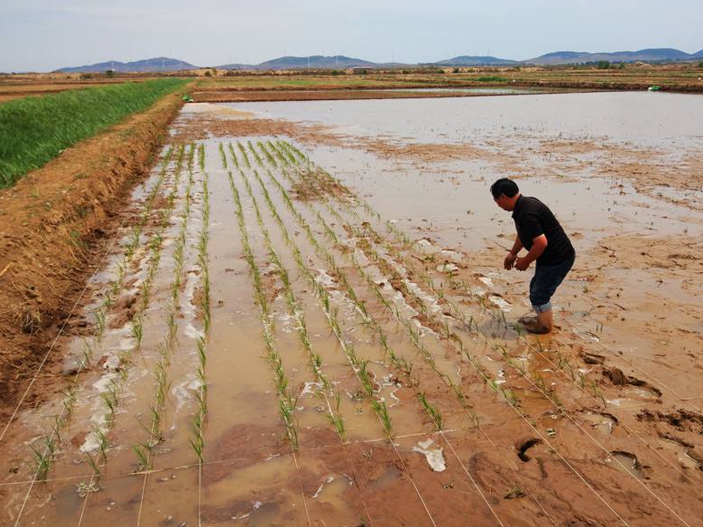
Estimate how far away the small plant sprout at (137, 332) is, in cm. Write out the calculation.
Endpoints: (136, 312), (137, 348)
Physical size: about 33.1 cm
Size in the image = sqrt((137 - 136)^2 + (348 - 312)^2) = 36 px
Focal length: about 530 px
Depth = focal length * physical size / size in the image = 530 * 33.1 / 36 = 487.3 cm
